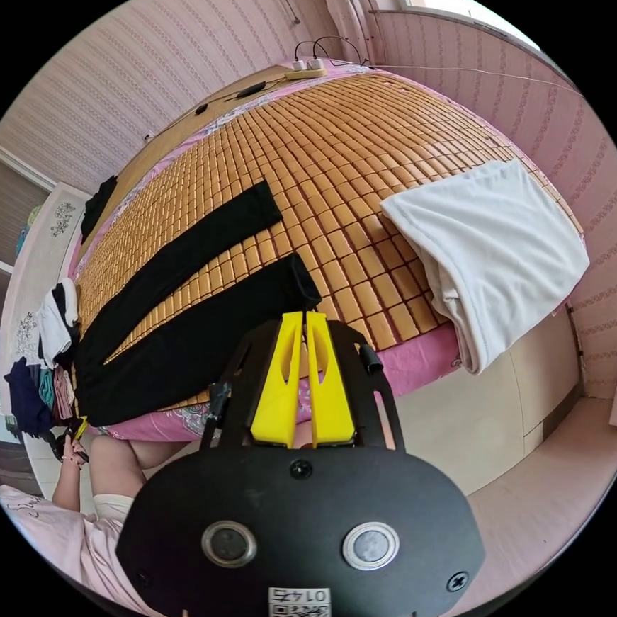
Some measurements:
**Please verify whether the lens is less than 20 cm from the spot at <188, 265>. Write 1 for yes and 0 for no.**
0

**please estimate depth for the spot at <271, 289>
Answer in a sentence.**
Its depth is about 24.5 cm.

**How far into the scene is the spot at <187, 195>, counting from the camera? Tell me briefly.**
Close to 38.7 cm.

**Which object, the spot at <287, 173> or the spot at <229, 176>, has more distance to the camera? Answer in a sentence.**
My answer is the spot at <229, 176>.

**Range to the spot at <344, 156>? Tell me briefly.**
Approximately 27.5 cm.

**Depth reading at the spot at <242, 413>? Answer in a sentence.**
Its depth is about 6.1 cm.

